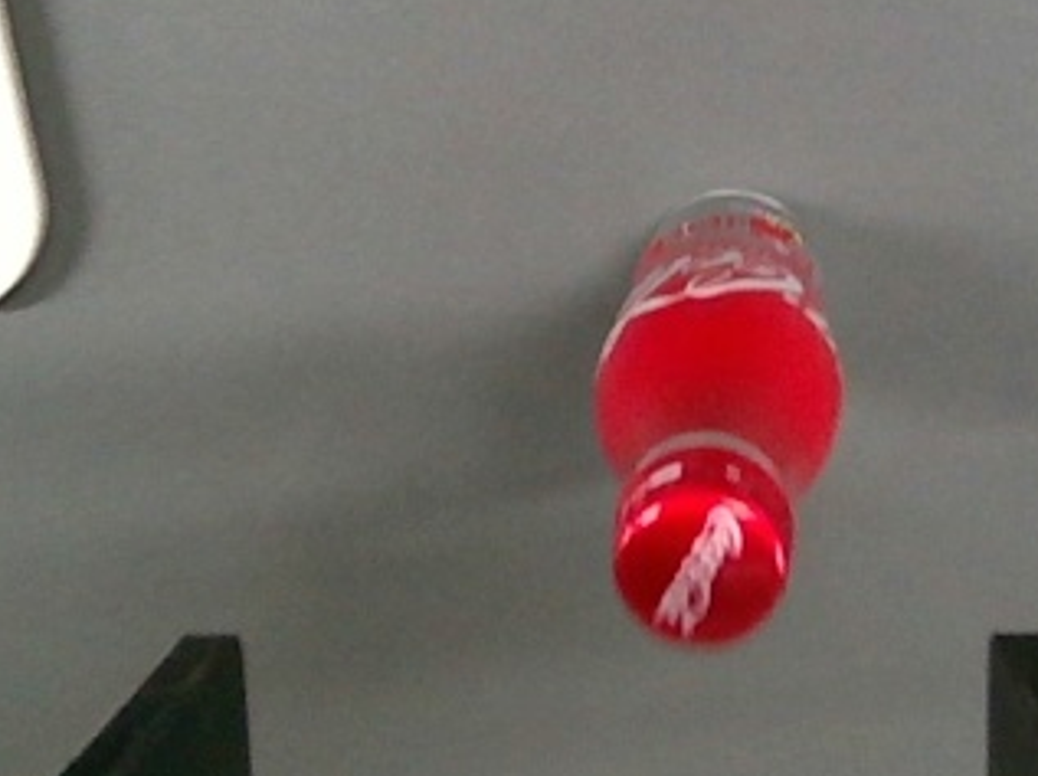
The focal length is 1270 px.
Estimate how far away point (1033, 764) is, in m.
0.115
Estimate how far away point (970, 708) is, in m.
0.374
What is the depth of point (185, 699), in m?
0.125
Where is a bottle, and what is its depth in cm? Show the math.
Pixel: (722, 371)
Opposite edges: (597, 417), (839, 417)
Size in pixels = 839 - 597 = 242 px
Actual size ≈ 4.7 cm
Distance from the camera = focal length · actual size / size in pixels = 1270 · 4.7 / 242 = 24.7 cm
